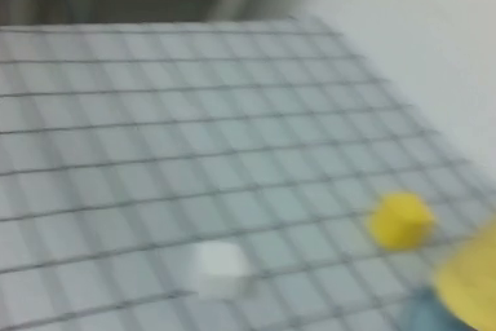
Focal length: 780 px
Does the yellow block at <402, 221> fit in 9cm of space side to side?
Yes
